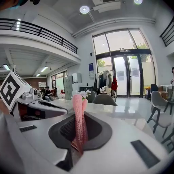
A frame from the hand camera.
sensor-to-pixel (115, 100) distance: 2.5m
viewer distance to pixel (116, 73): 2.7m
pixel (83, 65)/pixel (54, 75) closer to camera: Pixel (83, 65)
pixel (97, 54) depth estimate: 3.0m
